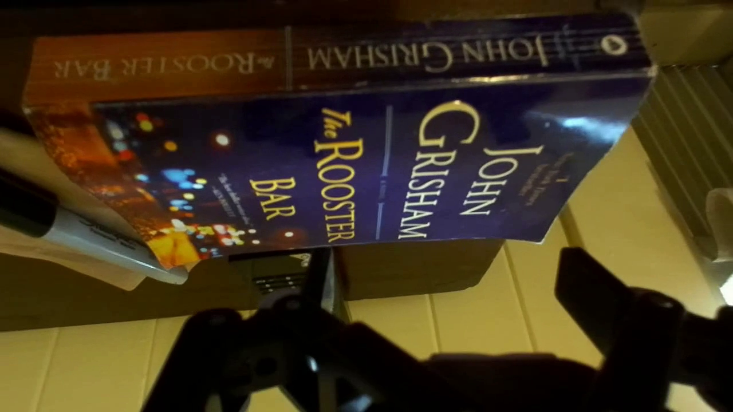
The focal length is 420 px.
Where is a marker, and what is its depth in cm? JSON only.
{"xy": [34, 215], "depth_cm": 18.8}
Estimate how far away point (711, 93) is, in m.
0.612
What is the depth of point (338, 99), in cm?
11.9
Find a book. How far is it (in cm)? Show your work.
Location: (263, 139)
Edge pixels: (50, 154), (624, 130)
Apparent size = sqrt((624 - 50)**2 + (154 - 130)**2) = 575 px
Actual size ~ 18.1 cm
Depth = focal length * actual size / apparent size = 420 * 18.1 / 575 = 13.2 cm
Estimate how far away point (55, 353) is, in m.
0.352
